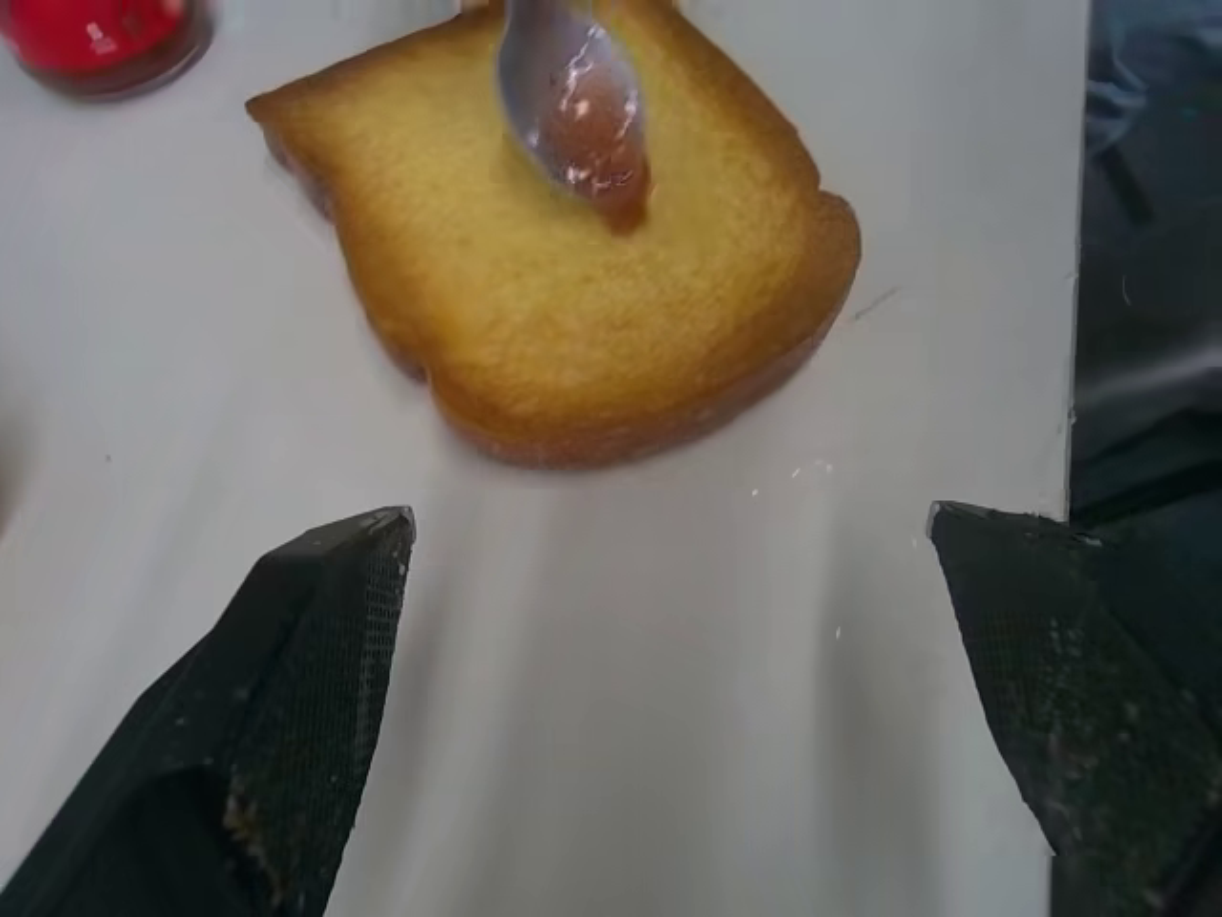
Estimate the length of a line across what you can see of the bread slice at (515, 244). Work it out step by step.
True span ≈ 10.5 cm
Endpoints: (373, 326), (769, 99)
Span in pixels = sqrt((769 - 373)^2 + (326 - 99)^2) = 456 px
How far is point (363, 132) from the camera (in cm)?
18.1
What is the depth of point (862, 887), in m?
0.121
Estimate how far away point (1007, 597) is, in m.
0.082
